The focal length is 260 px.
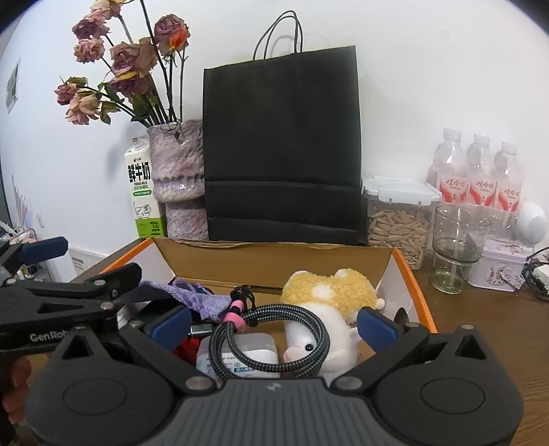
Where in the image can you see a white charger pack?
(247,353)

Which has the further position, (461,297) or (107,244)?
(107,244)

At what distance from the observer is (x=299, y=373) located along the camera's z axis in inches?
6.15

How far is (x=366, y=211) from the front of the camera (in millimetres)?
360

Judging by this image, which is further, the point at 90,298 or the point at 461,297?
the point at 461,297

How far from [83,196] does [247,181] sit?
2.584 ft

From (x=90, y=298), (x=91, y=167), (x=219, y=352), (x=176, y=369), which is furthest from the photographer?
(x=91, y=167)

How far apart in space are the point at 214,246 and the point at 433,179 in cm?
37.0

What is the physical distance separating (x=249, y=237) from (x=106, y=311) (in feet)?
1.101

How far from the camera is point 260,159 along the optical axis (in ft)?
1.233

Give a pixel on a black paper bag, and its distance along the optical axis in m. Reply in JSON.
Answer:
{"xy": [281, 144], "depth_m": 0.356}

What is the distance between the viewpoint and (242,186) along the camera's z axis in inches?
15.83

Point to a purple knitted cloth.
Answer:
[206, 298]

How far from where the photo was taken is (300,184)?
368 mm

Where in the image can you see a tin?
(498,268)

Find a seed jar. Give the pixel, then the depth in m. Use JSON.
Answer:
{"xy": [398, 226], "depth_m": 0.342}

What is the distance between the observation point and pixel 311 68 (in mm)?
291

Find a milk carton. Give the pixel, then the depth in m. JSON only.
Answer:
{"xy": [141, 192], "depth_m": 0.502}

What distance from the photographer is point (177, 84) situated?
40.5cm

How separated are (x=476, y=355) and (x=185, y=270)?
0.361 meters

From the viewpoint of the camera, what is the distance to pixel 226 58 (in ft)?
1.351

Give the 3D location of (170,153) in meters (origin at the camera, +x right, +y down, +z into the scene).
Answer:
(-0.187, -0.168, 0.407)

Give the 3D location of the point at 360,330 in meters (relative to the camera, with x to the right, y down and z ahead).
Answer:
(0.047, 0.045, 0.128)
